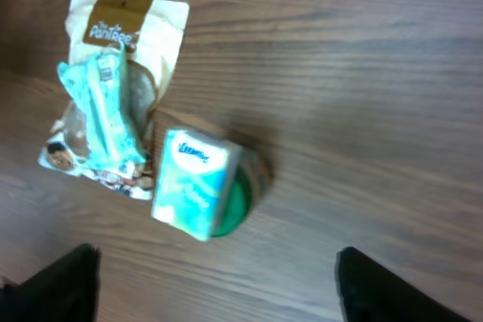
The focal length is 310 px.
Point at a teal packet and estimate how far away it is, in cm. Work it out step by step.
Position in the image: (213, 174)
Endpoints: (192, 236), (222, 140)
Size in pixels = √((222 - 192)² + (236 - 140)²) = 101 px
Physical size ≈ 7.6 cm
Depth = focal length × physical size / size in pixels = 310 × 7.6 / 101 = 23.3 cm
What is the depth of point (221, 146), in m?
0.221
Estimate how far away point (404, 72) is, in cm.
25.8
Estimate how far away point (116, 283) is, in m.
0.433
